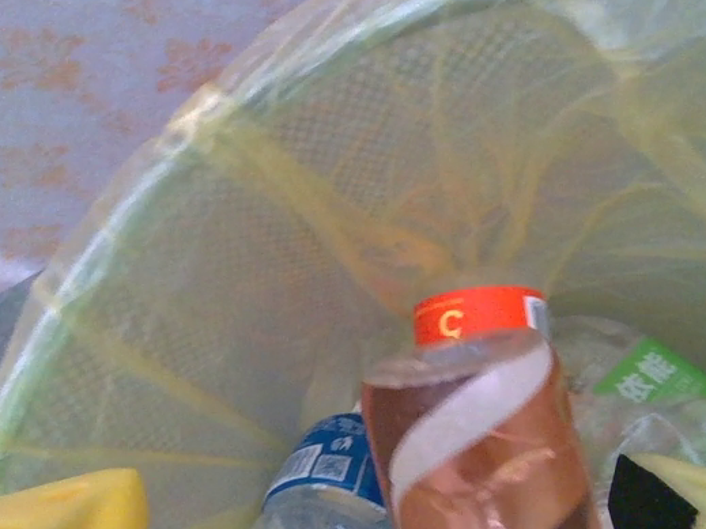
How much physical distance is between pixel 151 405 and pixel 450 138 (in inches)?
4.27

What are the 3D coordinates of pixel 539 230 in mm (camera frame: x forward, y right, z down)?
(197, 69, -13)

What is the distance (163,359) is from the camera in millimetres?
143

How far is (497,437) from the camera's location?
0.119 metres

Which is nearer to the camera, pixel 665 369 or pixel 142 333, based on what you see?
pixel 142 333

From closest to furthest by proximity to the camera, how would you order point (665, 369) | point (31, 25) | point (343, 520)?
point (343, 520), point (665, 369), point (31, 25)

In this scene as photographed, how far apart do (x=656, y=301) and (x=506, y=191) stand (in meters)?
0.090

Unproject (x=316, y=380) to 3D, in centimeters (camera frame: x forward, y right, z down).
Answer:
(21.8, -1.5, 4.7)

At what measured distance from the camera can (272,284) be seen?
0.165m

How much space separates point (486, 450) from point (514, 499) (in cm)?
1.2

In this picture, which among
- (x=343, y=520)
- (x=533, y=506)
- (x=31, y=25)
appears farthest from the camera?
(x=31, y=25)

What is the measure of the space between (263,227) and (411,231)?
0.194ft

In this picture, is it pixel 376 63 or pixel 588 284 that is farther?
pixel 588 284

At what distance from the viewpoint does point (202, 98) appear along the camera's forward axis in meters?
0.120

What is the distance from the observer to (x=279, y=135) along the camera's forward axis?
0.415 ft

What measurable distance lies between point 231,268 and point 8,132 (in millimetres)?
317

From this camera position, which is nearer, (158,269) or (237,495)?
(158,269)

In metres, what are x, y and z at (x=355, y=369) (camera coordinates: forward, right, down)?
(0.242, 0.001, 0.048)

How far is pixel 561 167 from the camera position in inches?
6.06

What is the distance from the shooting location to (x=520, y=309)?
199mm

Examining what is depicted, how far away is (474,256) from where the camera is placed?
0.212 metres

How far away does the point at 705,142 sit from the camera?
127mm

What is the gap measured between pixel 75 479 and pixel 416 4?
10.9 cm
